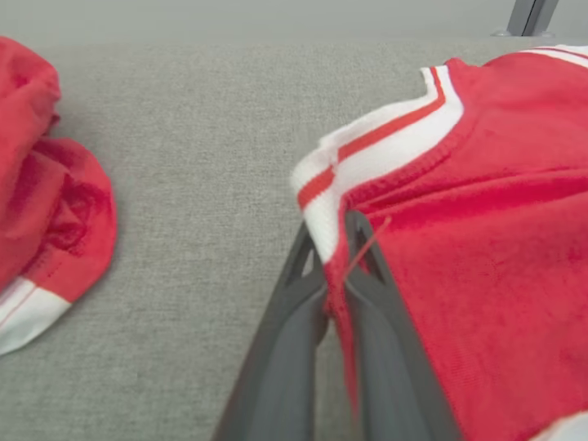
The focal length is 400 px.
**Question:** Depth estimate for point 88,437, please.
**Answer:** From where the picture was taken, point 88,437 is about 5.0 in away.

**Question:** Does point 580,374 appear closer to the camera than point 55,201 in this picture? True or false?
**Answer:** true

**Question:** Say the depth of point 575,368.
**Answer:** In this image, the depth of point 575,368 is roughly 4.4 in.

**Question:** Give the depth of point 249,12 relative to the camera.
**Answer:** From the lens, point 249,12 is about 22.0 in away.

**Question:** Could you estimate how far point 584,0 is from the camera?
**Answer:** The distance from the camera to point 584,0 is 19.5 in.

